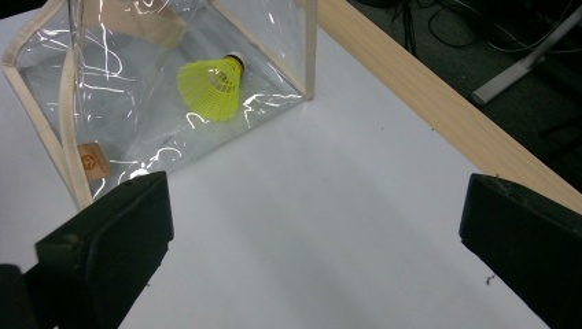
Prompt: Looking at this image, is the yellow shuttlecock too wide for a gripper whose fingers open to 10 centimeters? True or false?
Response: False

Prompt: Horizontal centring check: should the bag seen at (146, 78) move left or right, with the camera held still?
Response: Right

